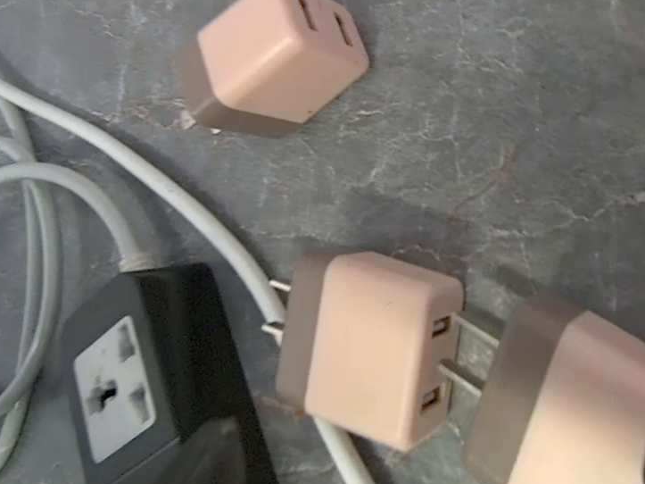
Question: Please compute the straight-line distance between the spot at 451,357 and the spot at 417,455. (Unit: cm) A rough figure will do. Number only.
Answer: 3

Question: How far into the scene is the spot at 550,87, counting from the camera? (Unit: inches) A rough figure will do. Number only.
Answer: 6

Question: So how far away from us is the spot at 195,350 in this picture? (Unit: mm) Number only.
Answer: 226

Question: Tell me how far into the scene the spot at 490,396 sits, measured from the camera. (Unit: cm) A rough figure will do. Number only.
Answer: 15

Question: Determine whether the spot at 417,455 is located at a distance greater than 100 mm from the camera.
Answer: Yes.

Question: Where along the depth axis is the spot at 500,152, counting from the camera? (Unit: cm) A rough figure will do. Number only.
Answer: 17

